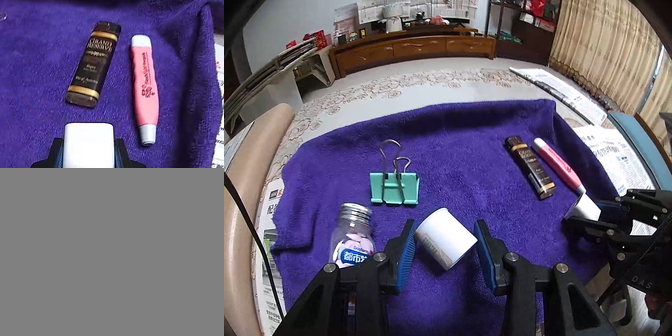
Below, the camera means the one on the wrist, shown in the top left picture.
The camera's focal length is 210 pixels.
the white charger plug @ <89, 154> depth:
10.2cm
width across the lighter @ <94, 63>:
2.2cm
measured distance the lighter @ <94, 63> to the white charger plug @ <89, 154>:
7.5cm
